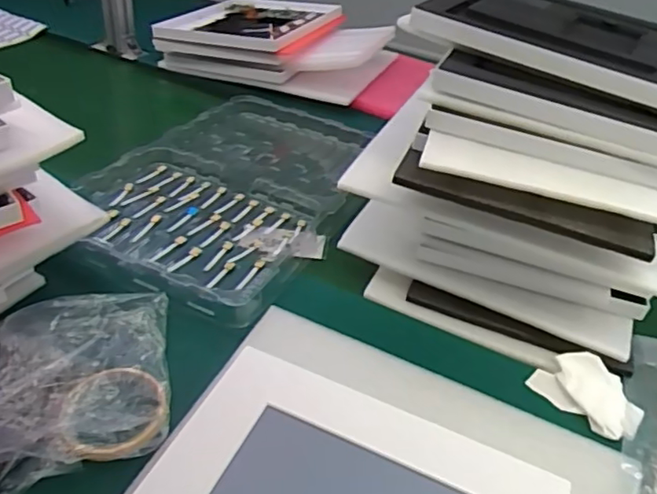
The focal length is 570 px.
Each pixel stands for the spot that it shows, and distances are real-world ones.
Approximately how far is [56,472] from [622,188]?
0.55m

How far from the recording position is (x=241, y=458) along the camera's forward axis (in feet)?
1.50

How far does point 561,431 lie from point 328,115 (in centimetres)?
63.3

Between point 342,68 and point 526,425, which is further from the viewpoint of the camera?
point 342,68

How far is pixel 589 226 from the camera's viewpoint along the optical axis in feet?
1.72

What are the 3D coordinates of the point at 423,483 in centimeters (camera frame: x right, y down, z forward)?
(7.4, 18.4, 44.8)

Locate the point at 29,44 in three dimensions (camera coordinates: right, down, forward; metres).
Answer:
(-0.605, -0.410, 1.164)

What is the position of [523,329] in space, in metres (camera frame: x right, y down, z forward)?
(0.209, 0.089, 0.617)

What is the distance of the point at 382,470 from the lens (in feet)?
1.49

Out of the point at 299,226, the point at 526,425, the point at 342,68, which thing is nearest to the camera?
the point at 526,425

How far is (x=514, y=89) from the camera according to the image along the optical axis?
55.8 centimetres

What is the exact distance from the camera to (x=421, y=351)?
0.59m

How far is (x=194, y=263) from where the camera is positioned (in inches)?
26.21

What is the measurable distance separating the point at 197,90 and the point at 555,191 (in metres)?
0.77

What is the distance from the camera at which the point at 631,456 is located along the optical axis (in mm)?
510

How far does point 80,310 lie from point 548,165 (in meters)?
0.47

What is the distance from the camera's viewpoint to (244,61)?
39.82 inches

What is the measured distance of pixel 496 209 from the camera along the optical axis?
1.792 feet

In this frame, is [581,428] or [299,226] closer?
[581,428]

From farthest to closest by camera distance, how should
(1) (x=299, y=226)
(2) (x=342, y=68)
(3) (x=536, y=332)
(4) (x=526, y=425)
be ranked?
(2) (x=342, y=68) > (1) (x=299, y=226) > (3) (x=536, y=332) > (4) (x=526, y=425)

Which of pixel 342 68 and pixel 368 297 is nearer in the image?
pixel 368 297

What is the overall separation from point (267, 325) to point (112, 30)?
32.52 inches

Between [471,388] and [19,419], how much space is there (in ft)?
1.31
